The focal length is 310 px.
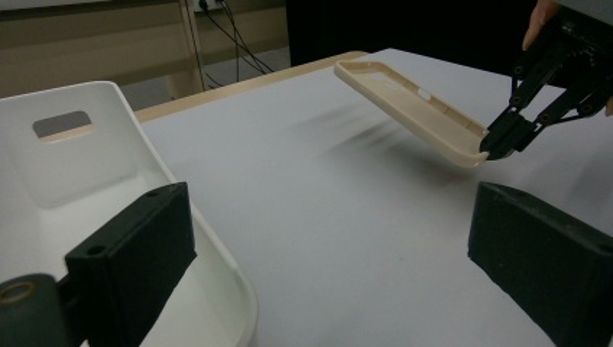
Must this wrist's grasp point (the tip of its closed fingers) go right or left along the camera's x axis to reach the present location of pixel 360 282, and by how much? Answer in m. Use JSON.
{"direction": "right", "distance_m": 0.028}

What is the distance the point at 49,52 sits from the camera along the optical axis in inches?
50.71

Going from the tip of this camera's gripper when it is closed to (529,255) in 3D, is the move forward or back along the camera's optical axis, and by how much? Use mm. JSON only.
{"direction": "back", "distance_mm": 40}

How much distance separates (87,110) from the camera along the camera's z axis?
10.39 inches

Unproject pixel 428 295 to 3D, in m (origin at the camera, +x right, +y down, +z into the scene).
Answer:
(0.082, 0.081, 0.209)

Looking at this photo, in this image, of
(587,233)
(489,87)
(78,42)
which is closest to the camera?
(587,233)

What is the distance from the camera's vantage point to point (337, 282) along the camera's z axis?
0.22 meters

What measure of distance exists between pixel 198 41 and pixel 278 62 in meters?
0.61

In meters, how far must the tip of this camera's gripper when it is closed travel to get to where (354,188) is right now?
0.19

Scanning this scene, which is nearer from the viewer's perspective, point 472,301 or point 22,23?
point 472,301

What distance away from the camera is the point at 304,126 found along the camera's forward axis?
0.41m

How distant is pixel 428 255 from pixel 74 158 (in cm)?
31.0

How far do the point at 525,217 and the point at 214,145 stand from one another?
0.34 meters

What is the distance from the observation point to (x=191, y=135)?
0.39 meters

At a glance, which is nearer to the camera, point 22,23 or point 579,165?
point 579,165

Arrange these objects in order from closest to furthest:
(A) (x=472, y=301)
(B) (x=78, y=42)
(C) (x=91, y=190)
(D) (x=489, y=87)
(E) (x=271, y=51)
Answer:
1. (A) (x=472, y=301)
2. (C) (x=91, y=190)
3. (D) (x=489, y=87)
4. (B) (x=78, y=42)
5. (E) (x=271, y=51)

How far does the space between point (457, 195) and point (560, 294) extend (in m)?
0.24

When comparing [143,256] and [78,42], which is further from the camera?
[78,42]

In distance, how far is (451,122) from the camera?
31.3 cm

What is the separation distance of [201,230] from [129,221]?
6.4 centimetres

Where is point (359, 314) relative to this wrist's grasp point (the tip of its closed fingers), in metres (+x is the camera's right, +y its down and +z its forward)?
(0.024, 0.081, 0.084)

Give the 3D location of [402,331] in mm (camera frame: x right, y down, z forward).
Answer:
(58, 95, 189)

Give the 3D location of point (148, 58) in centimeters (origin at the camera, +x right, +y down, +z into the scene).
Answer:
(-77.6, -56.7, 152.9)

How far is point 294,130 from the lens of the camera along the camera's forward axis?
1.298 ft

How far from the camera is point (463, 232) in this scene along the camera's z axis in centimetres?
25.6

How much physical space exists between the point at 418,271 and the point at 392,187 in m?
0.10

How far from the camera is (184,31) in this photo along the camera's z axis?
1.55 m
